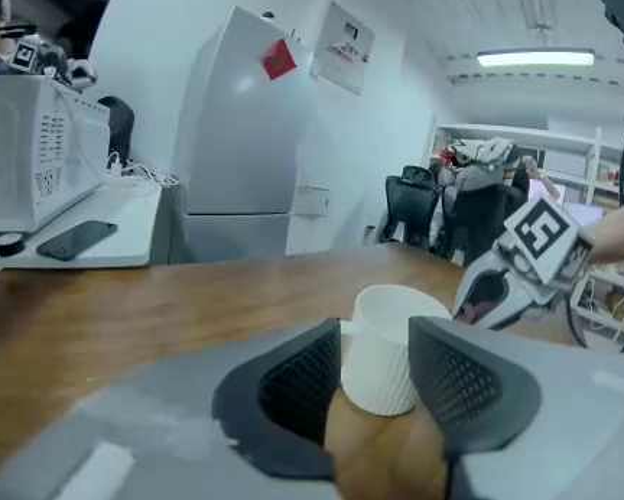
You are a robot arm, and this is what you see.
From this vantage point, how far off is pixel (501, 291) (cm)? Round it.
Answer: It's 22 centimeters away.
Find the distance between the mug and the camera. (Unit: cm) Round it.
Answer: It's about 15 centimeters away.
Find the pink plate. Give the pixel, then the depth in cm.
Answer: The camera can't see the pink plate from here.
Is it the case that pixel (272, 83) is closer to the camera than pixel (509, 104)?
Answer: yes
